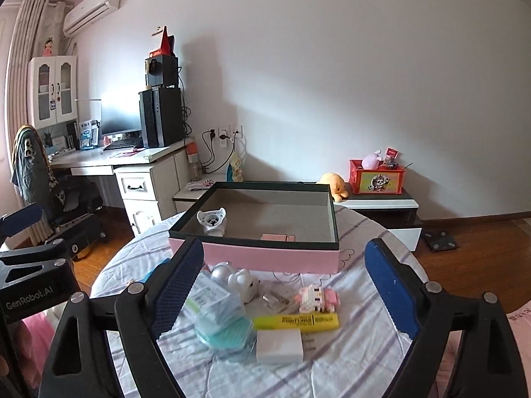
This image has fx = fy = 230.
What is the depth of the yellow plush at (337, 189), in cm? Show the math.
True size: about 18.7 cm
Endpoints: (323, 175), (346, 197)
Size in pixels = sqrt((346 - 323)^2 + (197 - 175)^2) = 32 px
Distance = focal length * true size / size in pixels = 230 * 18.7 / 32 = 134.4 cm
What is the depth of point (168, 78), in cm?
122.2
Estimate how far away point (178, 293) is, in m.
0.078
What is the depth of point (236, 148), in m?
1.547
